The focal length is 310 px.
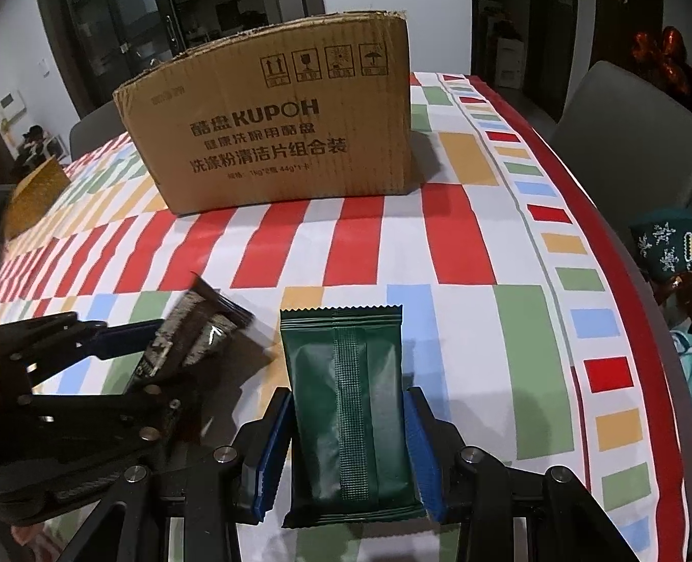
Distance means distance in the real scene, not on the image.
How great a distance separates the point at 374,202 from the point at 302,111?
97 mm

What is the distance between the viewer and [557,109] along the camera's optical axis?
77.95 inches

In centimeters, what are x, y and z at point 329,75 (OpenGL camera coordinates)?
(-1.1, 13.7, -17.6)

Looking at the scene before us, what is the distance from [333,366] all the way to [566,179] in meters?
0.317

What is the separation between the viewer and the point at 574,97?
1.633 ft

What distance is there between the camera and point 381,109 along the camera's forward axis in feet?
0.641

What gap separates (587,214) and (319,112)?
25.2 cm

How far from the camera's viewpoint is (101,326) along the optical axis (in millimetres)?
139

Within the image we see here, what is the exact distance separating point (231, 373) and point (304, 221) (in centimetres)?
13.4

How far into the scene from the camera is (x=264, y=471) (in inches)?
2.79

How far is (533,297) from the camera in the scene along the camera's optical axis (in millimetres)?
183

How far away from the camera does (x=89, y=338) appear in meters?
0.128

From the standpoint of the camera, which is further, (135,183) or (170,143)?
(135,183)

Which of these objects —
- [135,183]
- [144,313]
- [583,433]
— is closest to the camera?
[583,433]

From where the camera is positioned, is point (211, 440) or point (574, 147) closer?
point (211, 440)

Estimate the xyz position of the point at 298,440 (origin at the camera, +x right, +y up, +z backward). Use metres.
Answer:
(-0.018, -0.060, -0.107)

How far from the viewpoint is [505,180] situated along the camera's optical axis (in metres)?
0.266
